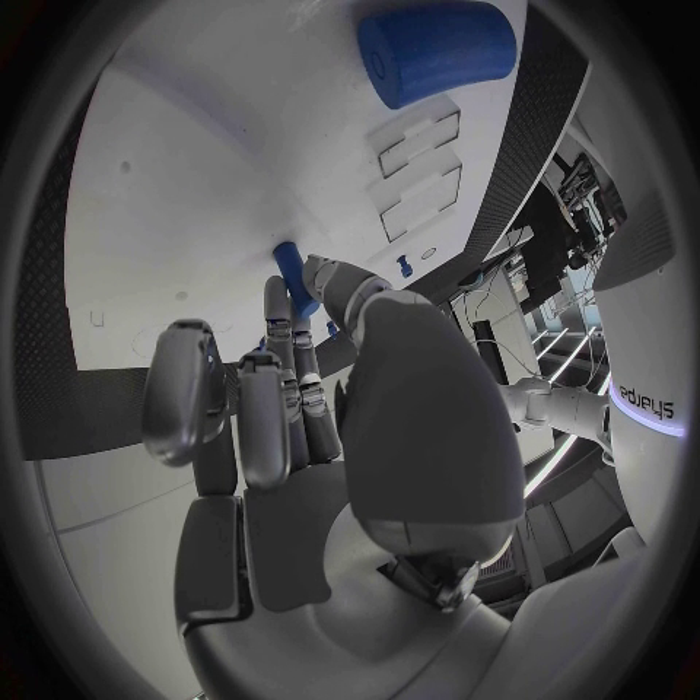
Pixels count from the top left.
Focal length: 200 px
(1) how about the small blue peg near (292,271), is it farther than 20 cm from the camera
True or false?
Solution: false
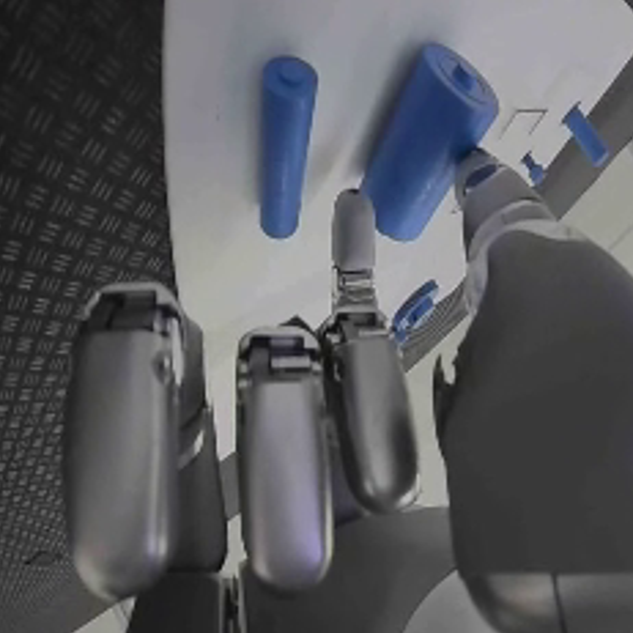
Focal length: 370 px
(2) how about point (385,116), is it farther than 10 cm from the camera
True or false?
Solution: true
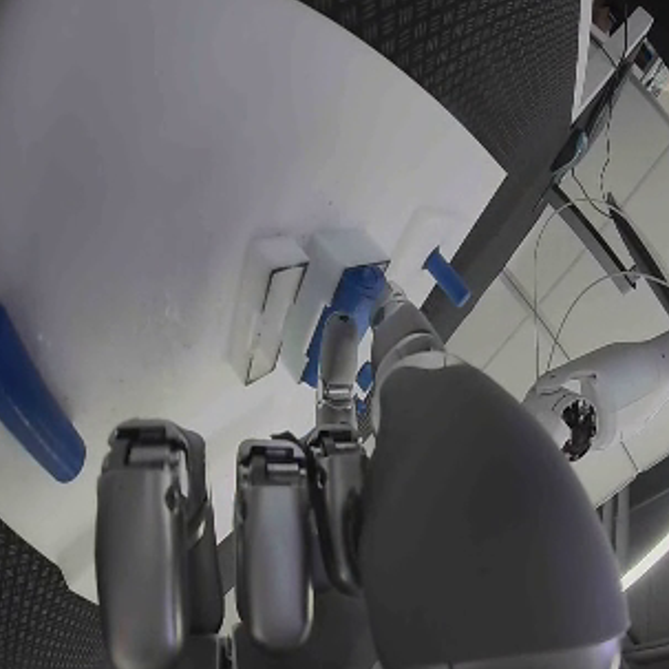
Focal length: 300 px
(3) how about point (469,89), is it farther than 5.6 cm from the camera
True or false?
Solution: true
